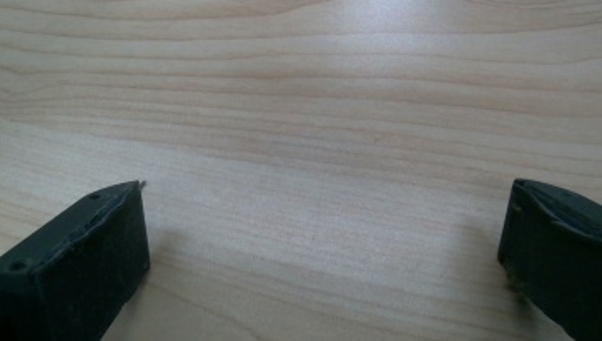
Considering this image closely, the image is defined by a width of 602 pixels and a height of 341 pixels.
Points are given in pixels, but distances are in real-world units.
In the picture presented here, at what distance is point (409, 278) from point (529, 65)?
90mm

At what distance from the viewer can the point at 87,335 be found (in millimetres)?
65

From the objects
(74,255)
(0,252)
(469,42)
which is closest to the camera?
(74,255)

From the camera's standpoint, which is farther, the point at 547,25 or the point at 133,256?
the point at 547,25

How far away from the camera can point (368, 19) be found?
0.452 ft

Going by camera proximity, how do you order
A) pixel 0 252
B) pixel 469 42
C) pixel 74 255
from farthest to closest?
pixel 469 42, pixel 0 252, pixel 74 255

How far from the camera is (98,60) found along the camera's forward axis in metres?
0.128

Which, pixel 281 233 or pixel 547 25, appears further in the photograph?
pixel 547 25

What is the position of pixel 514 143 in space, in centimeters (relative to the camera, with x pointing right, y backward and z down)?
(6.7, -11.4, -0.8)

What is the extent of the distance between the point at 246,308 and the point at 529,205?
69mm

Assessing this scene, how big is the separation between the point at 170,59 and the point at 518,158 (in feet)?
0.395

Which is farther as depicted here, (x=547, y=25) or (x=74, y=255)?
(x=547, y=25)

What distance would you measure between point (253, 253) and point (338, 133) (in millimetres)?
45

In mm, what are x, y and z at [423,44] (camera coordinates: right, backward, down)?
(45, -133, -46)

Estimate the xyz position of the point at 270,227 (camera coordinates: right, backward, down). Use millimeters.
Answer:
(-9, -101, 16)

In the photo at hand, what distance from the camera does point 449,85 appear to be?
124 millimetres

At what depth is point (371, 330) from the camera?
0.294 feet

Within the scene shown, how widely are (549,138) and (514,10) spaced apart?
0.058 metres

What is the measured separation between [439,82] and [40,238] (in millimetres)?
120

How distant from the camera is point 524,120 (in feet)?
0.388

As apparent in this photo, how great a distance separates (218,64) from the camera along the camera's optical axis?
0.418 feet

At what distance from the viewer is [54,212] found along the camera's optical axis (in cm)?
10.2

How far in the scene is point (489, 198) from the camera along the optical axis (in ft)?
0.348
